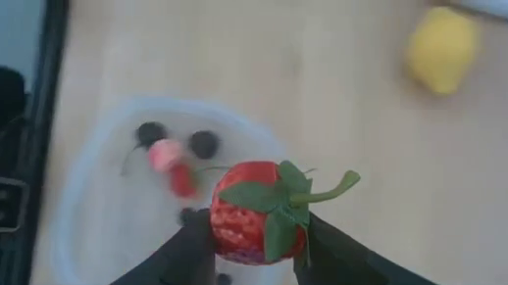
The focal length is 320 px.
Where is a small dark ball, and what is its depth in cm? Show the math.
Pixel: (204, 138)
Opposite edges: (188, 144), (219, 144)
Span in the image = 219 - 188 = 31 px
True span ≈ 2.4 cm
Depth = focal length × true span / span in the image = 320 × 2.4 / 31 = 24.8 cm
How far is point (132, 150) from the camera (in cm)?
28.8
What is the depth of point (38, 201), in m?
0.297
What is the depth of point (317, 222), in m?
0.090
